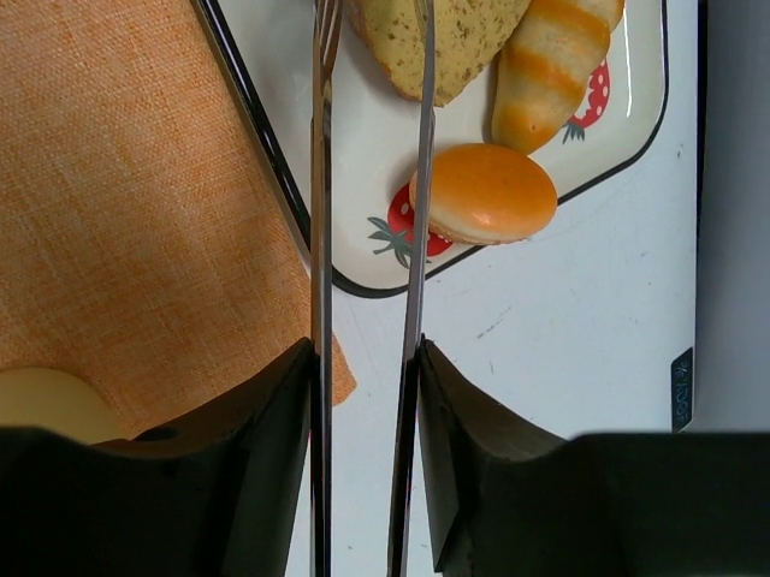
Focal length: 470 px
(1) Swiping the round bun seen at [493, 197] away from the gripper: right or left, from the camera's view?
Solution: right
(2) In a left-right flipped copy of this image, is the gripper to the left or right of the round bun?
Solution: right
